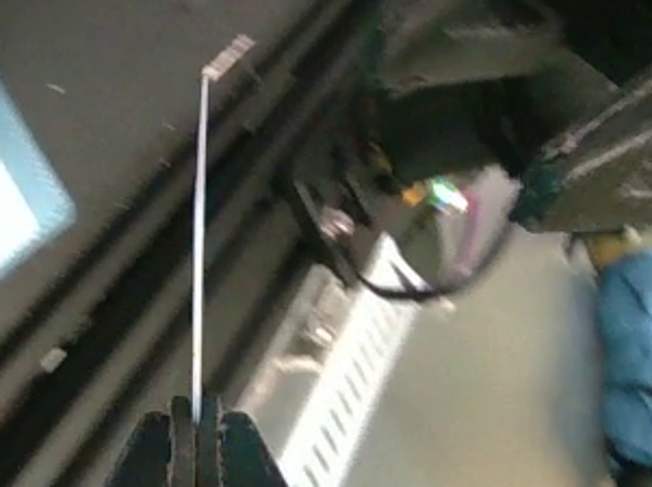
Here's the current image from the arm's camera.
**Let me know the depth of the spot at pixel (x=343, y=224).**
0.408 m

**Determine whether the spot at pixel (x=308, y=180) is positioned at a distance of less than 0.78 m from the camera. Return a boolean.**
True

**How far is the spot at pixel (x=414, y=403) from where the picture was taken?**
0.459 m

